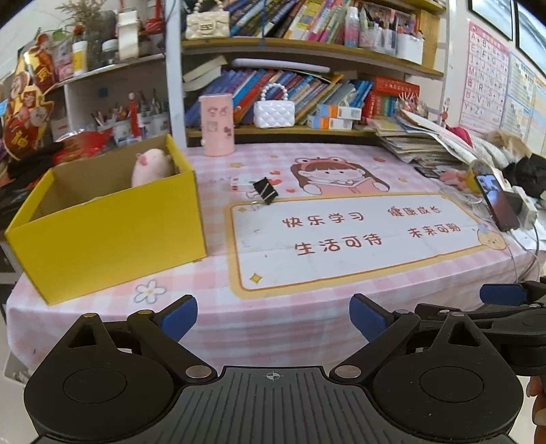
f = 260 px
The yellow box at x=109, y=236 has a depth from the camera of 9 in.
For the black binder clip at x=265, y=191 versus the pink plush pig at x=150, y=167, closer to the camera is the pink plush pig.
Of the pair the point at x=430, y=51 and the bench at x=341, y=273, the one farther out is the point at x=430, y=51.
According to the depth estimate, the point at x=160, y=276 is 11 in from the camera.
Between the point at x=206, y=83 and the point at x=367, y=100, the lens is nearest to the point at x=206, y=83.
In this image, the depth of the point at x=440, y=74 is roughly 26 in.
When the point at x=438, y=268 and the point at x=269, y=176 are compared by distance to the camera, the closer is the point at x=438, y=268.
